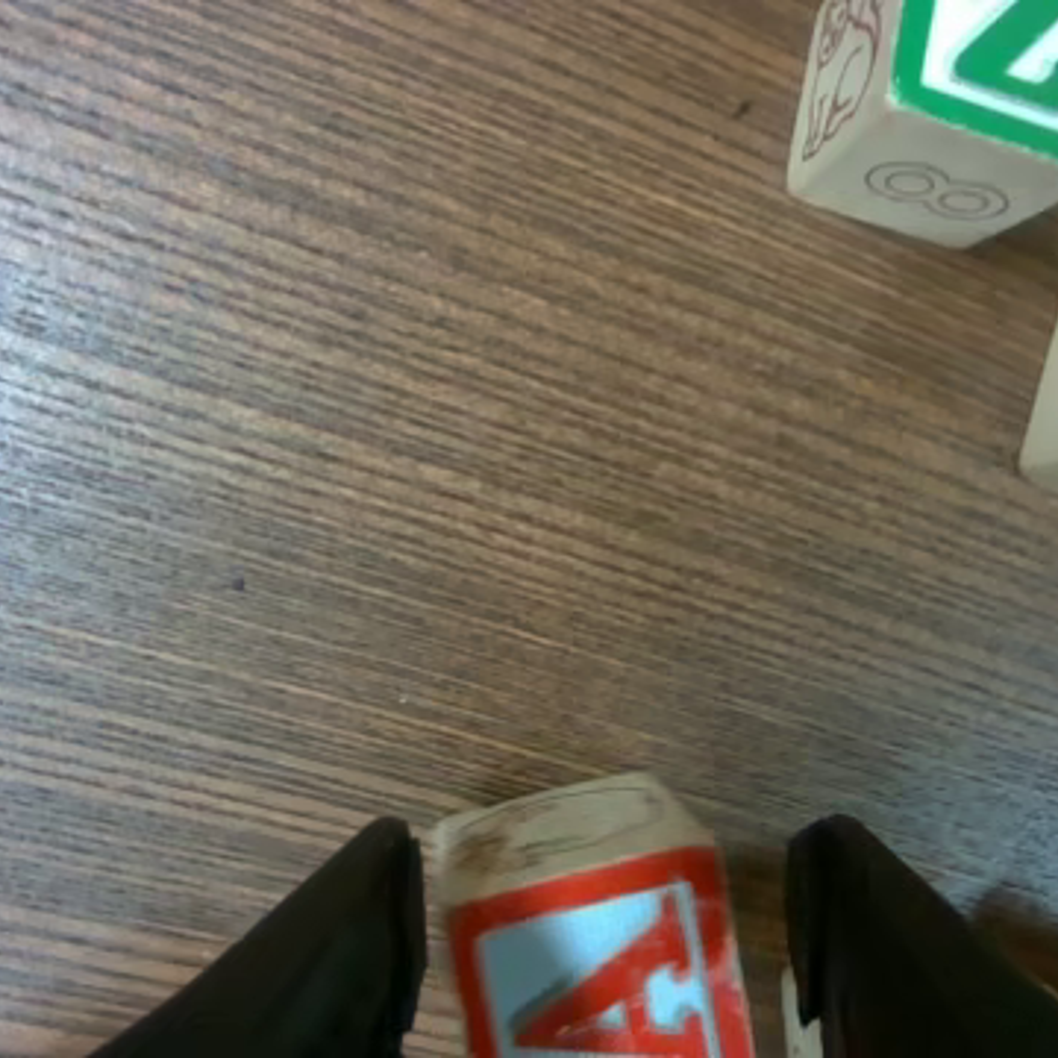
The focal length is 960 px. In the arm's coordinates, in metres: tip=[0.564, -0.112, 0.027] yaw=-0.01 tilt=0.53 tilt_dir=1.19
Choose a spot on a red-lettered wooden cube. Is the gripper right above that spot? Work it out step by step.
Red-lettered wooden cube: at (583, 906)
Spot straight below the gripper: (610, 863)
Error right in the picture: about -0.003 m
Error up in the picture: about -0.004 m
Picture right, in the arm's axes = (cos(yaw), sin(yaw)) = (cos(-0.01), sin(-0.01)) = (1.000, -0.010)
Picture up, in the arm's axes = (-sin(yaw), cos(yaw)) = (0.010, 1.000)
Move = error right * picture right + error up * picture up = -0.003 * (1.000, -0.010) + (-0.004) * (0.010, 1.000) = (-0.003, -0.004) m
Goal = tip + move = (0.564, -0.112) + (-0.003, -0.004) = (0.561, -0.116) m
Distance to move = sqrt((-0.003)^2 + (-0.004)^2) = 0.005 m
Lined up (within 0.02 m)? 0.005 < 0.02, so yes
